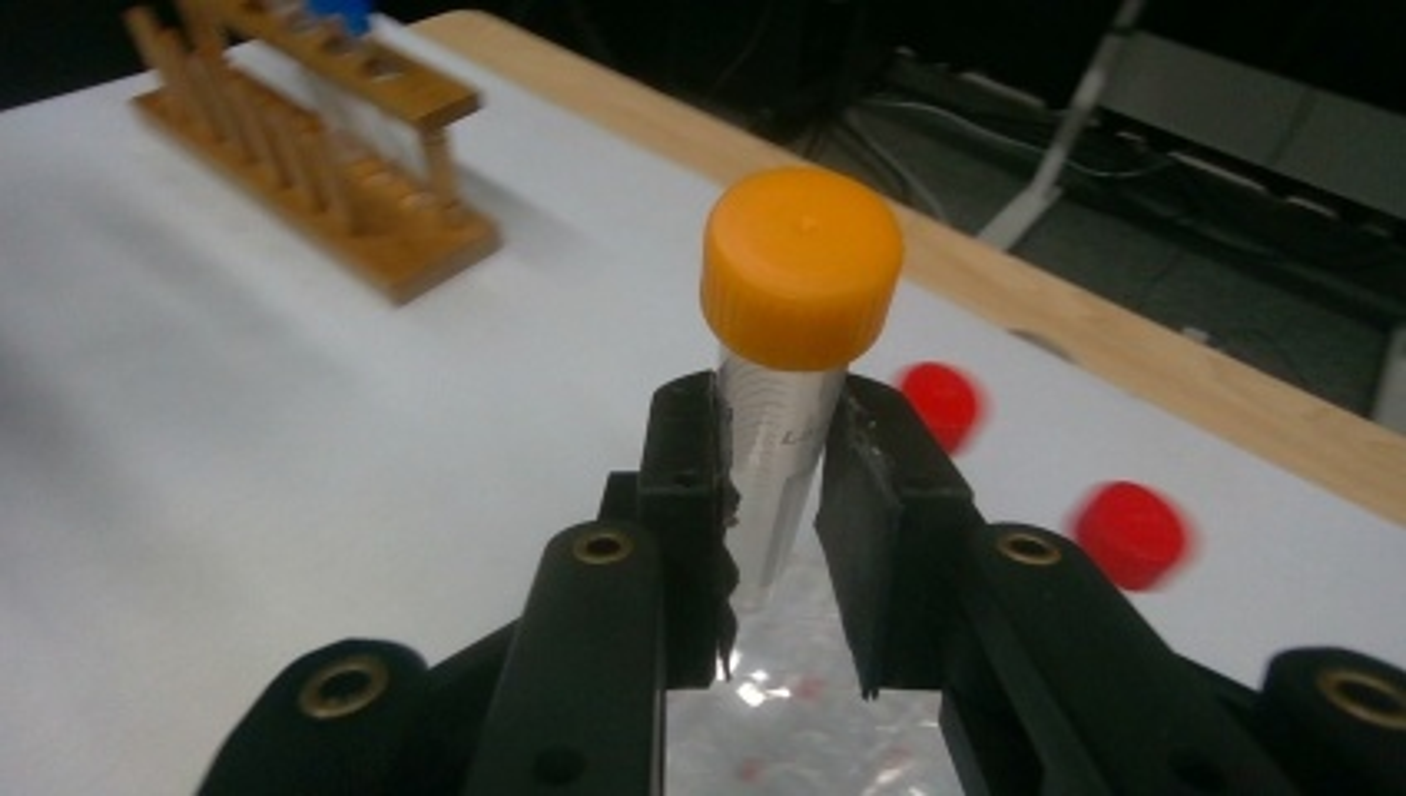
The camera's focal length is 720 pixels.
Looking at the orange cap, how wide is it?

0.7 inches

